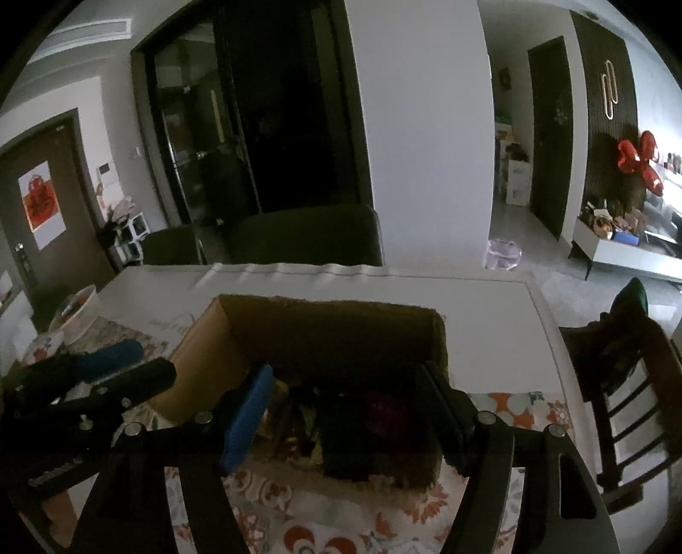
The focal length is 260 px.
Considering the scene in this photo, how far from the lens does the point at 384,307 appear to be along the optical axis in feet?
0.718

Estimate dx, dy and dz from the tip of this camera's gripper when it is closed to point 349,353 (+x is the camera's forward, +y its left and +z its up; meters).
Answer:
(0.132, -0.003, -0.024)

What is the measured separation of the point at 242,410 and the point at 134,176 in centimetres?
230.1

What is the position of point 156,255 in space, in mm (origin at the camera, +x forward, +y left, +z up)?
(781, 697, 139)

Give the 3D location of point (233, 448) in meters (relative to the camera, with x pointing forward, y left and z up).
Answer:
(0.067, 0.035, -0.049)

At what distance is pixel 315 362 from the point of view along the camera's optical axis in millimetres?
285

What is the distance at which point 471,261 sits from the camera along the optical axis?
1.297 m

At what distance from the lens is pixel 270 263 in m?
0.647

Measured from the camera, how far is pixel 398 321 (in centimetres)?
22.0

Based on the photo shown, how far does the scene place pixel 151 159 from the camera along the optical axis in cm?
130.7

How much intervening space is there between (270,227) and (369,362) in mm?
484

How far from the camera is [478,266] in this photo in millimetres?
1299

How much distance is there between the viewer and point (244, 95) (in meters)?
1.086

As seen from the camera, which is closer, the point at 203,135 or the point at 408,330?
the point at 408,330

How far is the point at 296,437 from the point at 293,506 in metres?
0.084

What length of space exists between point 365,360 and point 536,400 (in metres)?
0.237

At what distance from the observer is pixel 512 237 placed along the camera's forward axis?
2.082 m

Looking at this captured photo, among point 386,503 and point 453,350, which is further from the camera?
point 453,350

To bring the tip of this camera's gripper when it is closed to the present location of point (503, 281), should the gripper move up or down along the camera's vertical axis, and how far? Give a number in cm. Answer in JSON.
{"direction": "up", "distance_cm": 5.9}

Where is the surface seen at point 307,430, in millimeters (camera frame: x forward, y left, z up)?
(267, 43, -154)

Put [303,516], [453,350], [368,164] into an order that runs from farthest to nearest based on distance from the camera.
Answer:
1. [368,164]
2. [453,350]
3. [303,516]

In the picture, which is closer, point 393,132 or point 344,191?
point 393,132

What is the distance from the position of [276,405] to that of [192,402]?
109mm

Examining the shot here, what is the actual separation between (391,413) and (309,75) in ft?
4.856

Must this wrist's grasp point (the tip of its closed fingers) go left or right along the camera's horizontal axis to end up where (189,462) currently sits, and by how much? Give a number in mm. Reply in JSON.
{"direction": "left", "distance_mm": 45}

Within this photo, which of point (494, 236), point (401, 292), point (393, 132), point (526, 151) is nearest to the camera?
point (401, 292)

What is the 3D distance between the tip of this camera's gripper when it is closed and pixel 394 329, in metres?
0.106
